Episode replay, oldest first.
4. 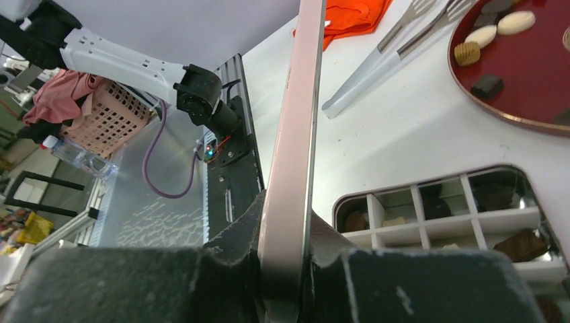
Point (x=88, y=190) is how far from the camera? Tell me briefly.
Close to 910 mm.
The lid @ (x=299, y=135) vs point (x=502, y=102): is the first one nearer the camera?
yep
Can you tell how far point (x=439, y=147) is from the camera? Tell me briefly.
Its depth is about 357 mm.
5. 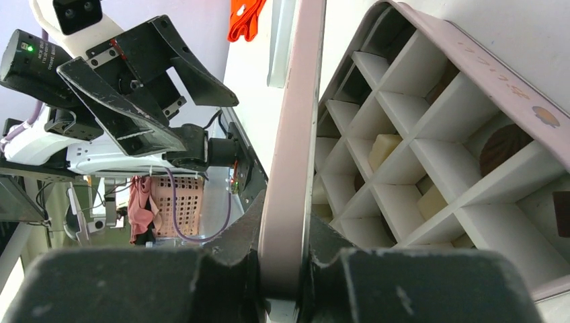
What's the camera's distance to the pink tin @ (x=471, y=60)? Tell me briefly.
The depth is 145 mm.
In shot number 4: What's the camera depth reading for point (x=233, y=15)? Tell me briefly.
It's about 759 mm away.
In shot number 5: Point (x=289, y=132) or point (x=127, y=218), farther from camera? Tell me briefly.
The more distant is point (x=127, y=218).
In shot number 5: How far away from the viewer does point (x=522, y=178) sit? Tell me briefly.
I'd say 128 mm.
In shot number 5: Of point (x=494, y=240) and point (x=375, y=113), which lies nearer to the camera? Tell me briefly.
Point (x=494, y=240) is nearer.
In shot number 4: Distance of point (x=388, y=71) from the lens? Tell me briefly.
Close to 472 mm.
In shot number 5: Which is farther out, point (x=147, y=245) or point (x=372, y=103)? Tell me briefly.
Probably point (x=147, y=245).
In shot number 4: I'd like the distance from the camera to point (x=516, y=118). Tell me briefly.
Maybe 302 mm.
